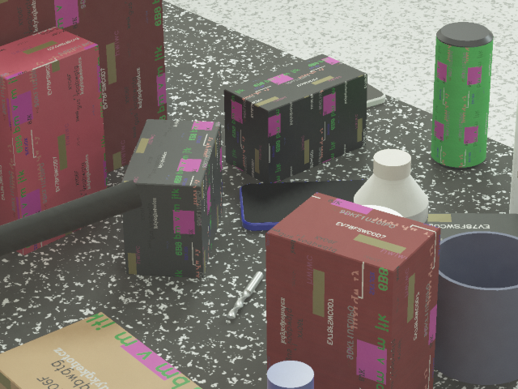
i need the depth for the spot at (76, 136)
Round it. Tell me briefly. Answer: About 5 feet.
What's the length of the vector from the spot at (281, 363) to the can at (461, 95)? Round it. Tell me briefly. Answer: It's about 2 feet.
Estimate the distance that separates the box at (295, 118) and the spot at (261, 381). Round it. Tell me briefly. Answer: Around 1 foot, point to point.
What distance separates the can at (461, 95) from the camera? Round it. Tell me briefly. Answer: Roughly 5 feet.
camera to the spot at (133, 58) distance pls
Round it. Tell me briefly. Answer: About 5 feet.
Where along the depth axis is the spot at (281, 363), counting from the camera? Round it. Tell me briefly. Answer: The depth is 3 feet.
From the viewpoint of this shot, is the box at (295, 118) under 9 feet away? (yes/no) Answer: yes
